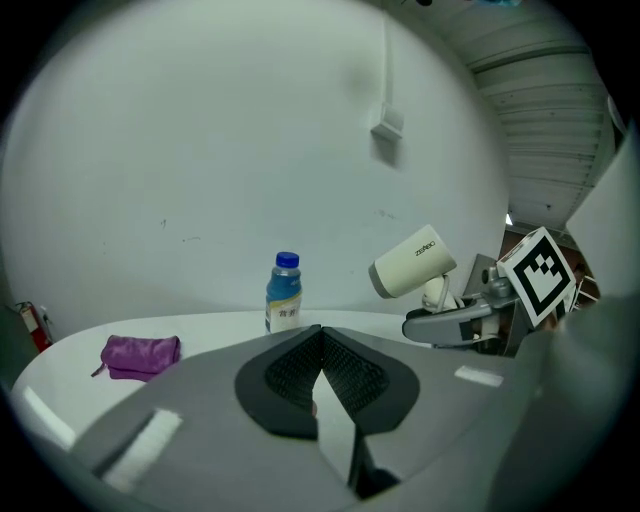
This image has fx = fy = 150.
What distance is pixel column 353, row 153 from the camera at? 359 millimeters
What's the camera's distance to pixel column 267, row 201? 332 millimeters
Which object, pixel column 269, row 319 or pixel column 350, row 223, has more distance to the camera? pixel column 350, row 223
Between pixel column 267, row 201 and pixel column 287, row 246, what's the distance? 120 millimeters
